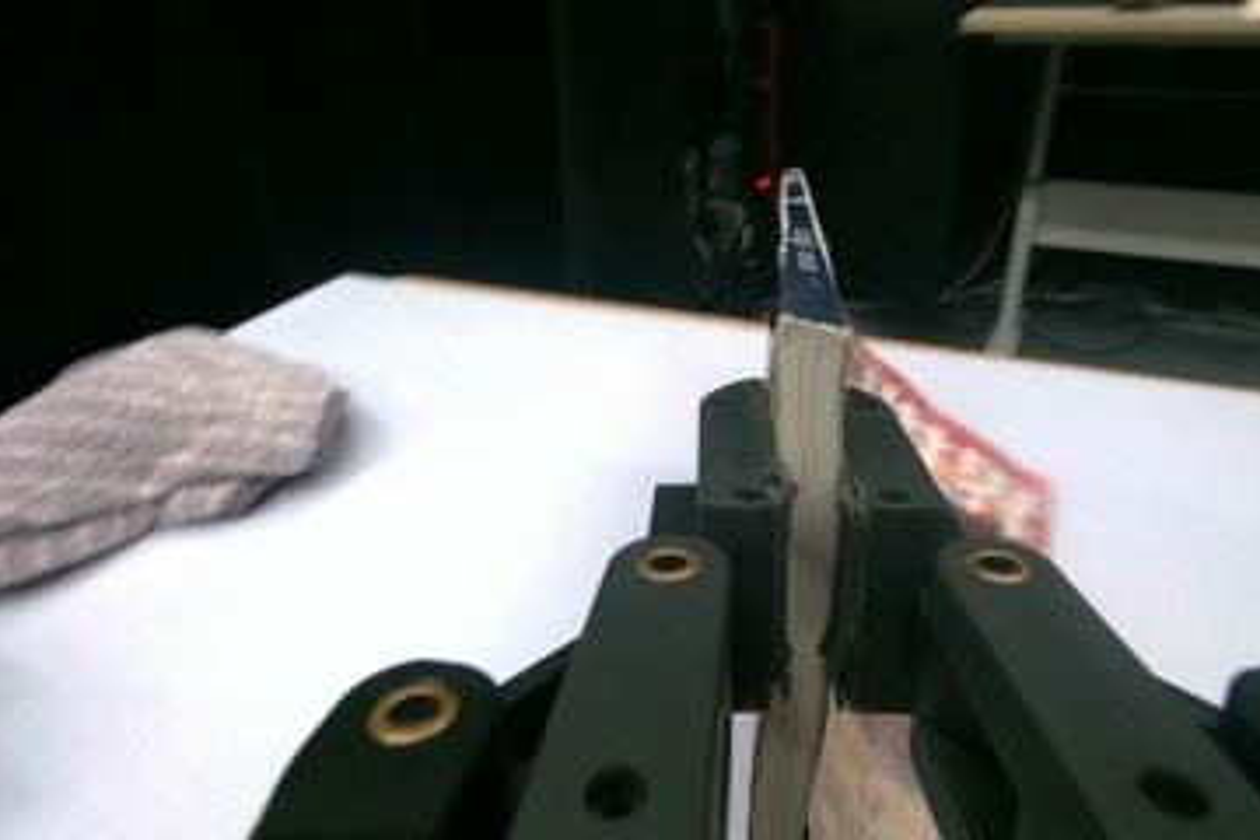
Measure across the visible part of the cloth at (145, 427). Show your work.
Actual size: about 8.9 cm
Endpoints: (120, 346), (176, 523)
Size in the image = sqrt((176 - 120)^2 + (523 - 346)^2) = 186 px
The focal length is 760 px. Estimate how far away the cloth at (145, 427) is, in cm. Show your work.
Depth = focal length * actual size / size in the image = 760 * 8.9 / 186 = 36.4 cm
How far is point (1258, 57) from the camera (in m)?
1.531
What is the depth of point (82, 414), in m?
0.323
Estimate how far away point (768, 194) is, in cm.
190.8
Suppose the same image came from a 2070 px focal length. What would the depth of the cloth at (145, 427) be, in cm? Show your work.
Depth = focal length * actual size / size in the image = 2070 * 8.9 / 186 = 99.0 cm
